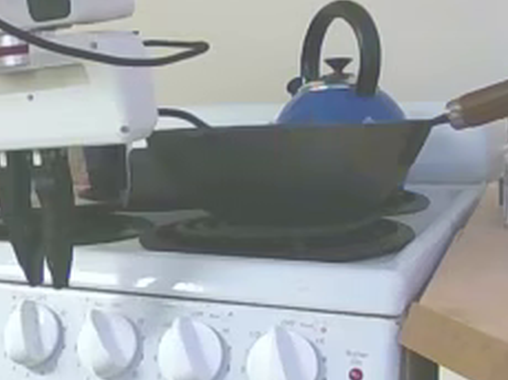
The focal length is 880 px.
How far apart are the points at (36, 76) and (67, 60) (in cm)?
2.8
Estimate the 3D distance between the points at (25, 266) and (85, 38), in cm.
17.6
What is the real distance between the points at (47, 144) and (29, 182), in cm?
3.2
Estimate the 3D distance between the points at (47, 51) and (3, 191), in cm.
11.3
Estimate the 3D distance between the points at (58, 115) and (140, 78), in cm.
6.1
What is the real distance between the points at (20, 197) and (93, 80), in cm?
11.0
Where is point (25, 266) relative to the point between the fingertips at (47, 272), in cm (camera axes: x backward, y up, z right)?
0.5, 0.5, -1.5
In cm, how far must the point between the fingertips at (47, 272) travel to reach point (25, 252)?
2.2
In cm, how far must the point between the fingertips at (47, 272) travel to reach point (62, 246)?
2.4
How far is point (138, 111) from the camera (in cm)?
55.3
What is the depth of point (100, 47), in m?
0.543
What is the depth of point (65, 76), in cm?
57.2
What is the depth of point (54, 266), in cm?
61.5
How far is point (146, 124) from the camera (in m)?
0.563
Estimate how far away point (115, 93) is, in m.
0.546
